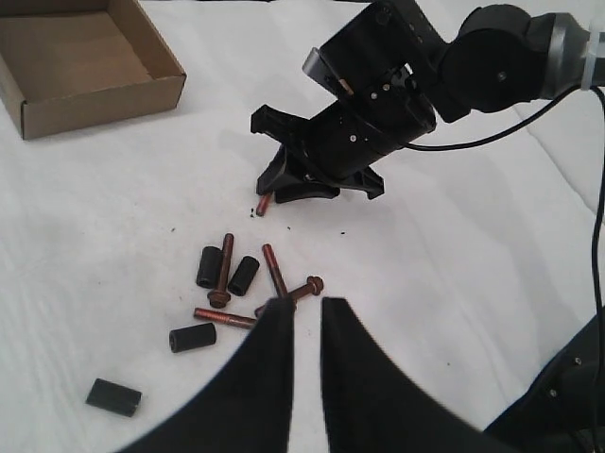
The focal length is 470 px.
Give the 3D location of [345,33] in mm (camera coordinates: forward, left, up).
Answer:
(332, -30, 123)

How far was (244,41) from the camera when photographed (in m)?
0.60

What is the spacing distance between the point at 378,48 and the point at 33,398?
33.7 centimetres

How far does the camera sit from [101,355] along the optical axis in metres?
0.35

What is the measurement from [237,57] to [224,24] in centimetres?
5.5

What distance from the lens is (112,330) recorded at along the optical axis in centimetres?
35.8

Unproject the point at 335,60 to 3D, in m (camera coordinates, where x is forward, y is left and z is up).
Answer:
(0.345, -0.024, 0.108)

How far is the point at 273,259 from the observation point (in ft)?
1.45

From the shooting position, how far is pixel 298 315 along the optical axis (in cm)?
43.0

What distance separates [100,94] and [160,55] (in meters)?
0.09

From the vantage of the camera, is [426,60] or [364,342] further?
[426,60]

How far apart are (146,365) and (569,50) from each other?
36.5cm

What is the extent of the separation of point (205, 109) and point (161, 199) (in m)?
0.13

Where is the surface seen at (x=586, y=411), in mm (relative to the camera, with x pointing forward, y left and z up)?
(471, -284, -206)

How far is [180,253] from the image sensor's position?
41.3 centimetres

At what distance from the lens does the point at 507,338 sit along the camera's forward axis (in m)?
0.53

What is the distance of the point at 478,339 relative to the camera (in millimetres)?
509

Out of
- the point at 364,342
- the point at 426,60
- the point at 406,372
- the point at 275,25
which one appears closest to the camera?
the point at 364,342

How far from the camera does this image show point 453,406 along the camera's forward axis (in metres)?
0.45

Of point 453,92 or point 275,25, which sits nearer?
point 453,92

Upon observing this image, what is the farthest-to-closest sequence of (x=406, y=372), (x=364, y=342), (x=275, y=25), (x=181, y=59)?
(x=275, y=25) > (x=181, y=59) > (x=406, y=372) > (x=364, y=342)

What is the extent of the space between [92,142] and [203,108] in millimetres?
126

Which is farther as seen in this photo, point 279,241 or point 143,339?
point 279,241
